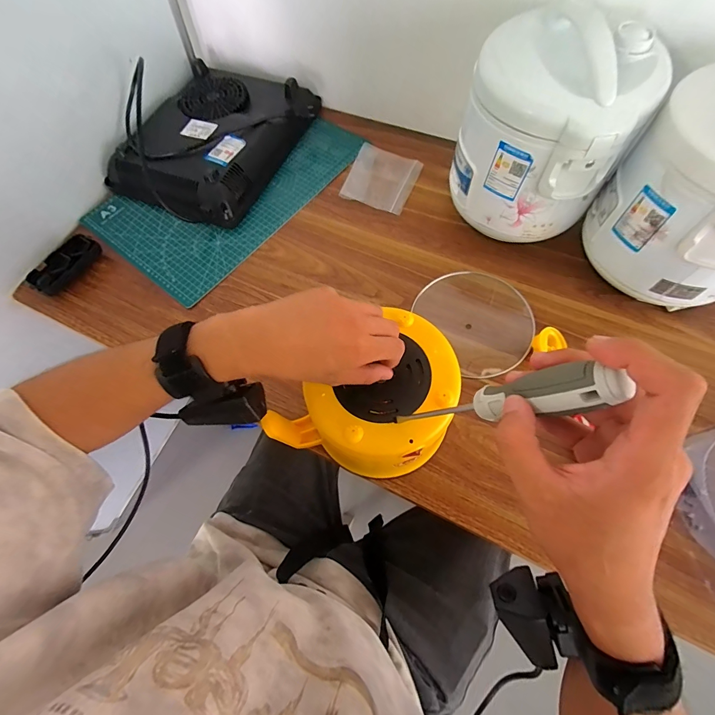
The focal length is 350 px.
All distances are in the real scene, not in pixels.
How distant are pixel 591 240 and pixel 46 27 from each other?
2.512ft

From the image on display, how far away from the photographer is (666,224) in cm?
39.3

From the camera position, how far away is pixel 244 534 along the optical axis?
20.53 inches

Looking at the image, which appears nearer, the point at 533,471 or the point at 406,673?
the point at 533,471

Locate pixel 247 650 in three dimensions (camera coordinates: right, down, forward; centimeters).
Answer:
(-7.9, 21.0, 25.4)

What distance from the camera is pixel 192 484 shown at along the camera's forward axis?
113.0 centimetres

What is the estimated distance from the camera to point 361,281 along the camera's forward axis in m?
0.539

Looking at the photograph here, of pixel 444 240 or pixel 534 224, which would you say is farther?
pixel 444 240

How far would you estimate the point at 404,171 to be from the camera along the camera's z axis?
62.1 centimetres

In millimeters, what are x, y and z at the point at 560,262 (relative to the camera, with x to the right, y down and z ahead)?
(299, -140, 523)

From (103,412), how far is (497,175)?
49.3 centimetres

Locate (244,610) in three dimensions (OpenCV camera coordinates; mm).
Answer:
(-91, 203, 284)

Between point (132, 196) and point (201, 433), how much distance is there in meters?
0.766

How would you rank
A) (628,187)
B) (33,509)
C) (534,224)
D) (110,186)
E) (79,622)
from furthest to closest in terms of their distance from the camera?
(110,186), (534,224), (628,187), (33,509), (79,622)

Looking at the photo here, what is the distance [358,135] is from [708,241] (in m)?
0.555

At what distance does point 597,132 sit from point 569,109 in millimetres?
36

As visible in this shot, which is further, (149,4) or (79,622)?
(149,4)

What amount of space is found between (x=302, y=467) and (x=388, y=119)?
683 mm

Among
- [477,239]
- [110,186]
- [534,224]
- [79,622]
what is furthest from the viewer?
[110,186]

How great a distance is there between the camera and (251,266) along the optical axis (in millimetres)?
557

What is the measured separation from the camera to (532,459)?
0.606 feet

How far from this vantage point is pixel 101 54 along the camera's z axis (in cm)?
54.5

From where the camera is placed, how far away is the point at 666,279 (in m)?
0.431
